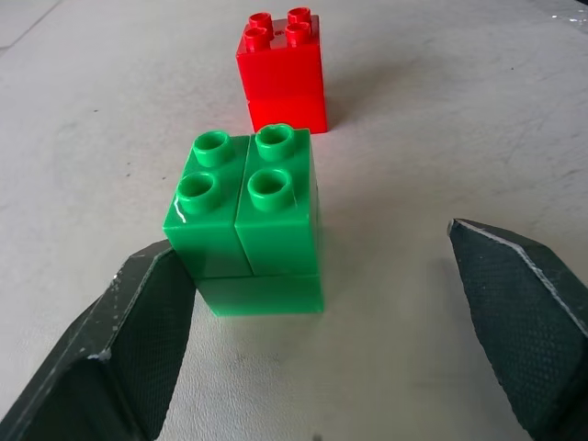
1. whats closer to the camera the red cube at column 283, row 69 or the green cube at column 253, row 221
Closer: the green cube
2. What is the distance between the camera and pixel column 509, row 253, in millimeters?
It's roughly 74 millimeters from the lens.
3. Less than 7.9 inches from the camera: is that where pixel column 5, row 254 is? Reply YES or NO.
YES
